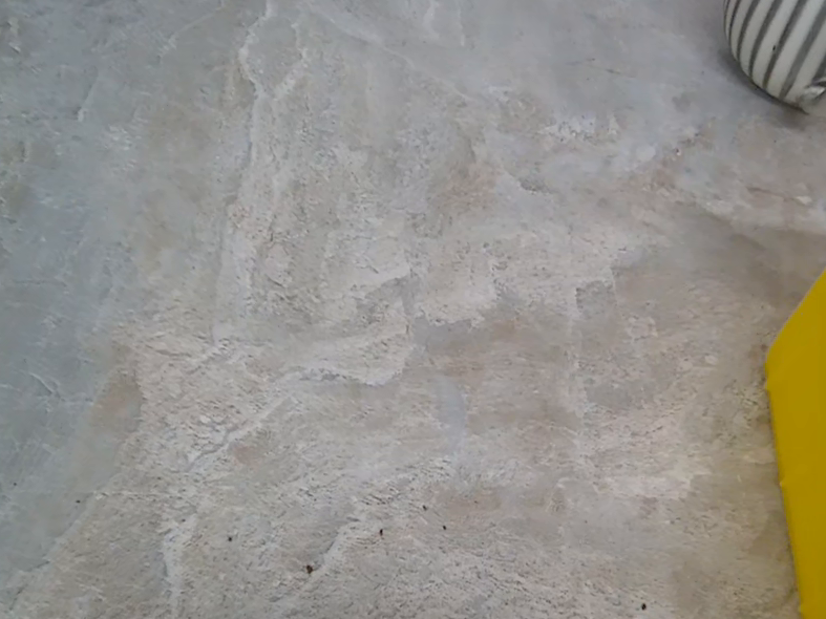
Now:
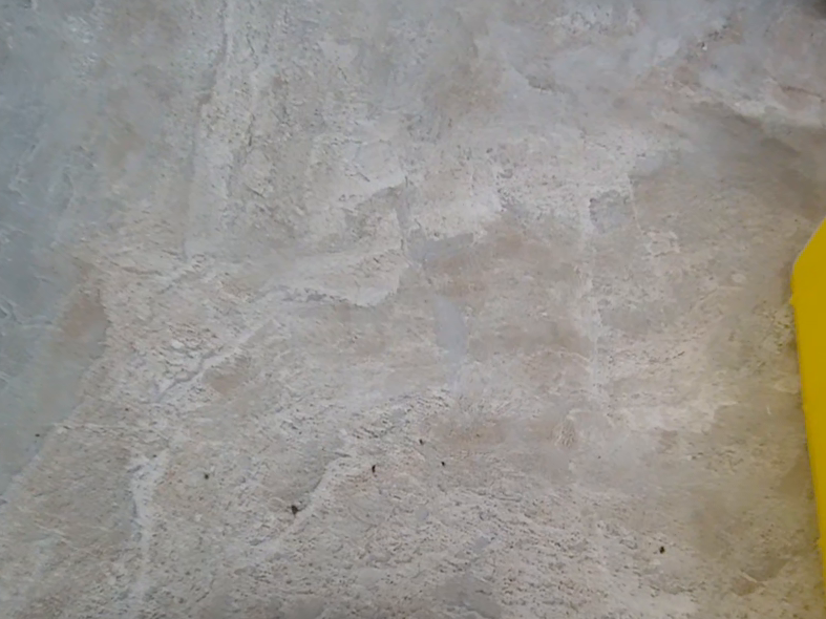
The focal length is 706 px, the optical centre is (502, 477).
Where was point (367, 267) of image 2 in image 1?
[376, 349]
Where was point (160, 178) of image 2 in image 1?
[191, 270]
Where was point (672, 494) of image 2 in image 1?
[652, 555]
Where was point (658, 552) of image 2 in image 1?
[640, 609]
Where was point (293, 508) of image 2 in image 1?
[308, 568]
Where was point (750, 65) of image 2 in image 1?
[720, 168]
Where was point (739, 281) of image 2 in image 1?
[711, 362]
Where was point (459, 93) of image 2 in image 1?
[459, 194]
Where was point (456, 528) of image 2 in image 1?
[455, 586]
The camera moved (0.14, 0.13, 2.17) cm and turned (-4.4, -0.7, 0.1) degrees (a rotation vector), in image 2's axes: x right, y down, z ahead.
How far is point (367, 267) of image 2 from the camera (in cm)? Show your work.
Same point in image 1: (376, 349)
Lens distortion: small, but non-square pixels can throw off triangulation
Estimated depth ≈ 22.7 cm
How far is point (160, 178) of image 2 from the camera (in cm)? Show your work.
Same point in image 1: (191, 270)
Lens distortion: small, but non-square pixels can throw off triangulation
Estimated depth ≈ 22.8 cm
